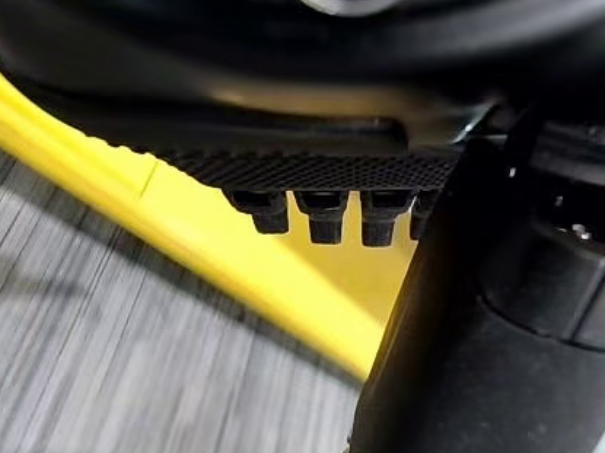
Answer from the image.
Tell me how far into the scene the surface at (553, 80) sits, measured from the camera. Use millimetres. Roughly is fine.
~49 mm
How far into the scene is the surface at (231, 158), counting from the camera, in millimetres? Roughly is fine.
~78 mm
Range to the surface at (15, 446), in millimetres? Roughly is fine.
~507 mm
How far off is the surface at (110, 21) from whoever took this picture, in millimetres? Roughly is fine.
~53 mm
